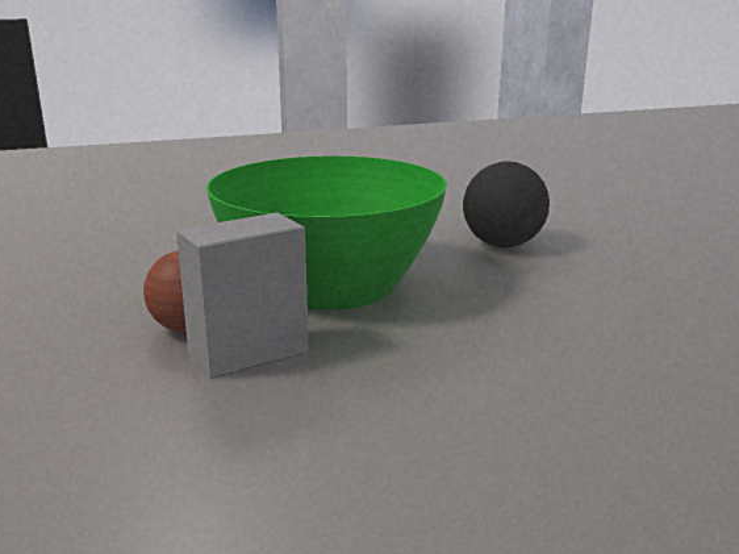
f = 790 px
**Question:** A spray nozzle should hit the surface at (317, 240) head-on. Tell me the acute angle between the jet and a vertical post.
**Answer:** 72 deg.

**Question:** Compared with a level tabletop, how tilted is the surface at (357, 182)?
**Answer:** 71 deg.

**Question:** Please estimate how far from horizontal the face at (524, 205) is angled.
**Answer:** 76 deg.

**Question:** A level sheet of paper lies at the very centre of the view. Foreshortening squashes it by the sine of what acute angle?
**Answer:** 21 deg.

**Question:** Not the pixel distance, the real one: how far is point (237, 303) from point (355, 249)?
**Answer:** 74 mm.

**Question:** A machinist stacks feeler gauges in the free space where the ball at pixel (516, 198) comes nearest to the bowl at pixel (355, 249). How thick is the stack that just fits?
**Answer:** 45 mm.

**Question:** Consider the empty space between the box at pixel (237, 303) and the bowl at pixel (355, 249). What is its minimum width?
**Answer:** 4 mm.

